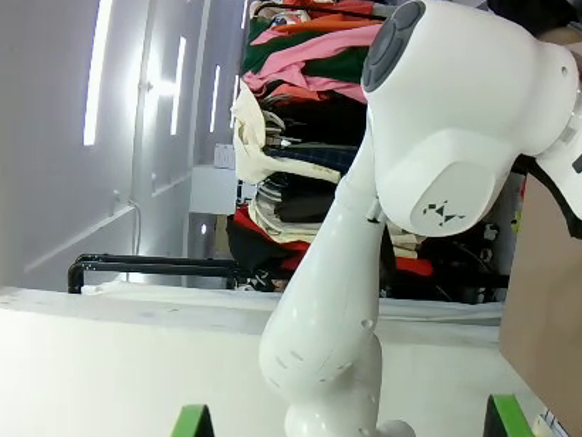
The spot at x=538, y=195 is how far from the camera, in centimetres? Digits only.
84.0
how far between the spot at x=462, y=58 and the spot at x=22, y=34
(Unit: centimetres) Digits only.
230.9
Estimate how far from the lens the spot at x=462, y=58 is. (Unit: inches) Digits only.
11.6
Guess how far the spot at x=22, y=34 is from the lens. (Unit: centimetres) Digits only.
202.7
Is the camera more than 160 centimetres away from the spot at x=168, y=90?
Yes
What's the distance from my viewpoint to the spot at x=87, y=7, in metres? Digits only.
2.587
